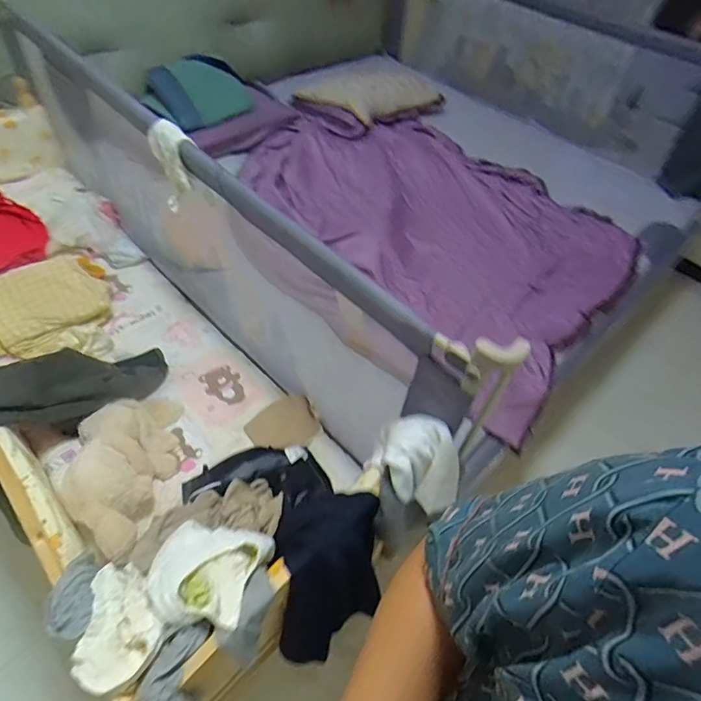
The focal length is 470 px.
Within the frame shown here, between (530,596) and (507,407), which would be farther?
(507,407)

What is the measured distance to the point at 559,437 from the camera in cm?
201.6

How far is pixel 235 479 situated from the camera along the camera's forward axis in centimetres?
94.7

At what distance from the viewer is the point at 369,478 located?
0.869 m

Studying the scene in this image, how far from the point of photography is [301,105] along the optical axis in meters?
2.014

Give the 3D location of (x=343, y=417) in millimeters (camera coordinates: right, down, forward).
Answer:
(-17, 166, 1160)

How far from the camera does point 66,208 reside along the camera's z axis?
152.7 centimetres

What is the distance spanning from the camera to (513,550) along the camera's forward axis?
0.908ft

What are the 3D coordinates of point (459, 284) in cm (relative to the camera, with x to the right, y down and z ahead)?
(35.2, -21.4, 151.9)

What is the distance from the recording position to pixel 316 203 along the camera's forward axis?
176.2 centimetres

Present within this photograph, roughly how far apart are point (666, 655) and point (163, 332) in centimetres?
132.3

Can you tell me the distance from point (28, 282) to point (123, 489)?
0.706 metres

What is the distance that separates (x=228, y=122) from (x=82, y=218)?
73.3 centimetres

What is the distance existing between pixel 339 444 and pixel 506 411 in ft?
1.478

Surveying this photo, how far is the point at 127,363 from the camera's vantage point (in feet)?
3.872

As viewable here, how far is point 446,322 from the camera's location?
1.420 meters

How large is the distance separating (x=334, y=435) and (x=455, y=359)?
1.794ft

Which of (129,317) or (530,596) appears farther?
(129,317)

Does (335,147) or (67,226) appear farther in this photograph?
(335,147)

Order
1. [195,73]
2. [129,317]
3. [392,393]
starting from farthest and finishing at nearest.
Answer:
1. [195,73]
2. [129,317]
3. [392,393]

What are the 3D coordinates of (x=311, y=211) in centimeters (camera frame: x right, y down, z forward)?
(-14.2, -50.1, 169.5)

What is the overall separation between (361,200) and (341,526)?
1.290m

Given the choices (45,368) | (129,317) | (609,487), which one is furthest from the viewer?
(129,317)
